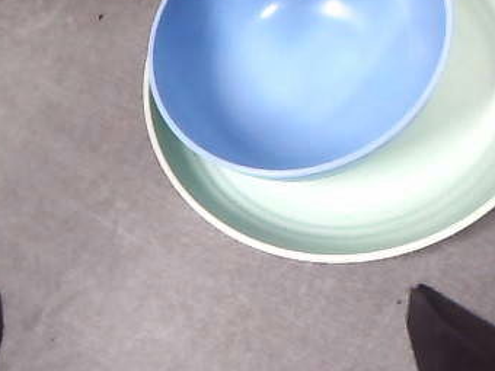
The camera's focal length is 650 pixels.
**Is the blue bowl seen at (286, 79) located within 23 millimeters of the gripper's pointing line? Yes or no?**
no

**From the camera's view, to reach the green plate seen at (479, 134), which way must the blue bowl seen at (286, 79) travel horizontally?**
right

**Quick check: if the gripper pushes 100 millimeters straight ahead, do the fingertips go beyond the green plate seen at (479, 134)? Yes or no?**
no

